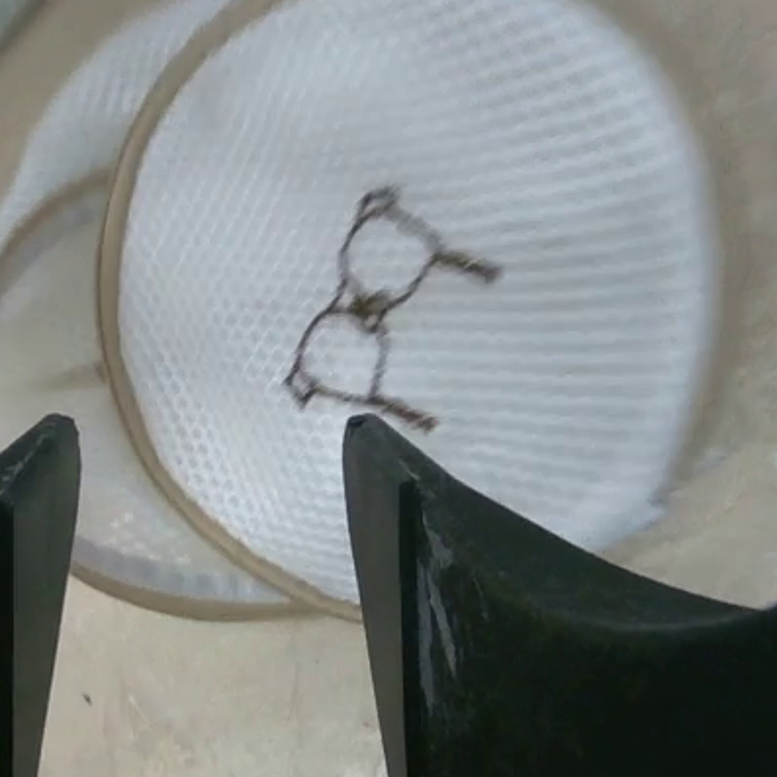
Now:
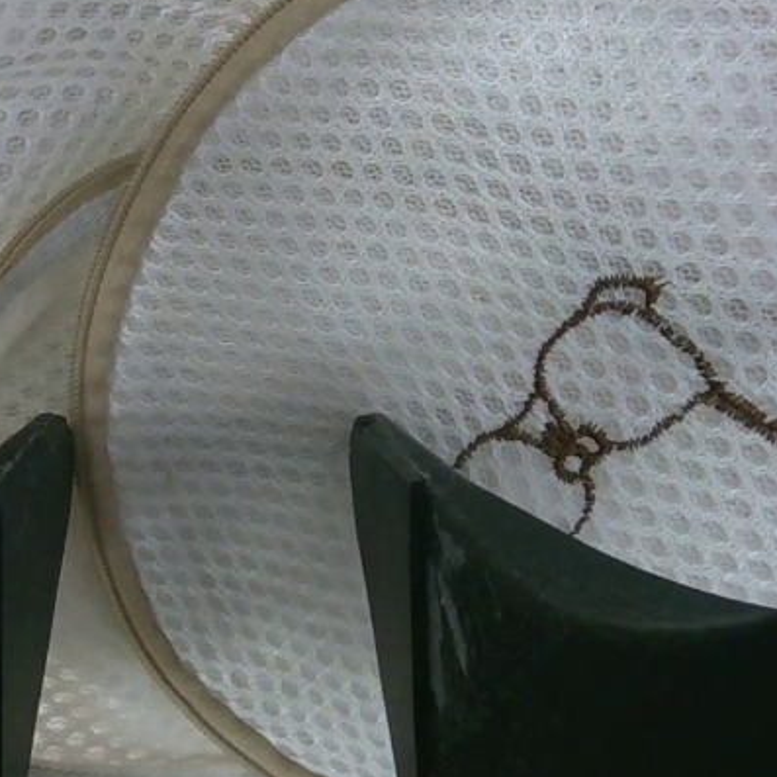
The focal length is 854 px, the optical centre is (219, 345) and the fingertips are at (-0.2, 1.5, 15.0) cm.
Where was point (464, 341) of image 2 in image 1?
[304, 249]
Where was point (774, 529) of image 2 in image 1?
[491, 336]
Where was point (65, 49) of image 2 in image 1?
[85, 121]
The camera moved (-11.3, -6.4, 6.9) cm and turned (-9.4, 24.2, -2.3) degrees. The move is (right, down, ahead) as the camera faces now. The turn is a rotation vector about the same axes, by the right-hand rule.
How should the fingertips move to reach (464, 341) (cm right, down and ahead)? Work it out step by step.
In image 1: (304, 249)
Lens distortion: small
With the camera's turn undone = (304, 249) rotated by (9.4, -24.2, 2.3) degrees = (-64, 89)
Shift in x = -64 − 464 = -528 px
Pixels from centre = -64 − 219 = -283 px
Depth = (focal length × move right − pixels from centre × move ahead) ÷ shift = (854 × (-11.3) − (-283) × 6.9) ÷ (-528) = (-9650.2 − (-1952.7)) ÷ (-528) = -7697.5 ÷ (-528) = 14.6 cm
Right of the camera = (x − centre x) × depth ÷ focal length = (464 − 219) × 14.6 ÷ 854 = 4.2 cm
Down from the camera = (y − centre y) × depth ÷ focal length = (341 − 345) × 14.6 ÷ 854 = -0.1 cm
From the fingertips = (right, down, depth) − fingertips = (4.2, -0.1, 14.6) − (-0.2, 1.5, 15.0) = (4.4, -1.6, -0.4) cm
Between the fingers? maybe
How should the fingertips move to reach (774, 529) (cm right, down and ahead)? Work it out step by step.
In image 1: (491, 336)
Lens distortion: small
With the camera's turn undone = (491, 336) rotated by (9.4, -24.2, 2.3) degrees = (125, 199)
Shift in x = 125 − 774 = -649 px
Pixels from centre = 125 − 219 = -94 px
Depth = (focal length × move right − pixels from centre × move ahead) ÷ shift = (854 × (-11.3) − (-94) × 6.9) ÷ (-649) = (-9650.2 − (-648.6)) ÷ (-649) = -9001.6 ÷ (-649) = 13.9 cm
Right of the camera ≈ 9.2 cm
Down from the camera ≈ 3.0 cm
From the fingertips = (right, down, depth) − fingertips = (9.2, 3.0, 13.9) − (-0.2, 1.5, 15.0) = (9.4, 1.5, -1.1) cm
Between the fingers? no
